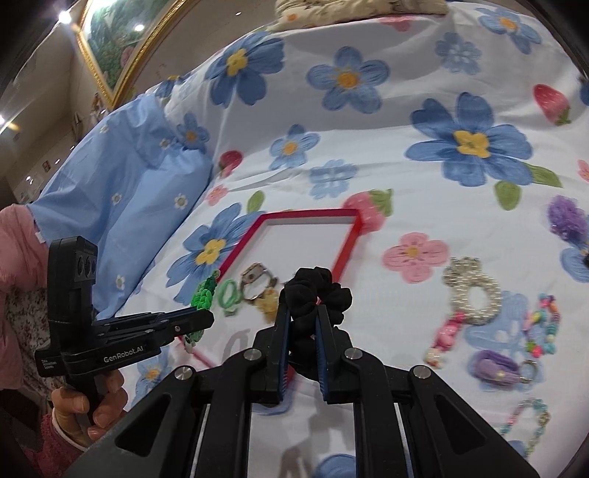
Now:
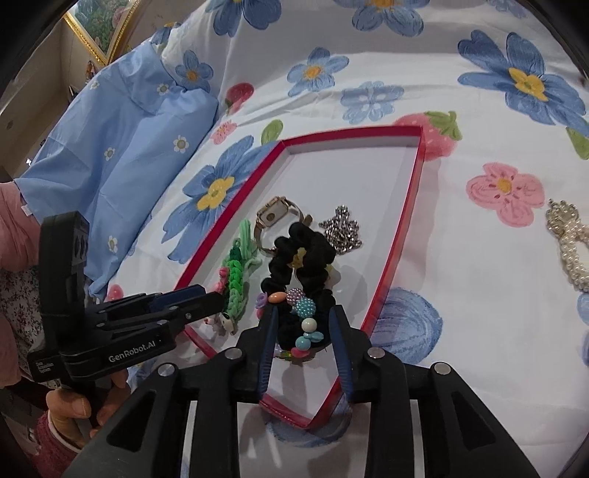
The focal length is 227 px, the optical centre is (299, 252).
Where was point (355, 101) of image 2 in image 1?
[320, 178]
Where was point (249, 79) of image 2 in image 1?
[239, 147]
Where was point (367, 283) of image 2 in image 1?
hidden
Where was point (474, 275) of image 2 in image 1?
[374, 317]
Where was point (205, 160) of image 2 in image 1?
[202, 219]
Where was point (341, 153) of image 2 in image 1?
[303, 228]
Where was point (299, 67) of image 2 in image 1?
[279, 142]
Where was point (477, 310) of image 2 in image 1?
[372, 338]
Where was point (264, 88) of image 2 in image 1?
[251, 158]
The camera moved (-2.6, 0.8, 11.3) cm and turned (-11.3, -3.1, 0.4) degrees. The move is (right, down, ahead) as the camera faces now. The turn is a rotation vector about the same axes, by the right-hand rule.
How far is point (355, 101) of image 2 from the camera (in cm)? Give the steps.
Match in image 1: (320, 178)
Lens distortion: too large to triangulate
Depth ≈ 31.0 cm
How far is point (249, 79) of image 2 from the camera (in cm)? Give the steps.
Match in image 1: (239, 147)
Lens distortion: too large to triangulate
Depth ≈ 44.3 cm
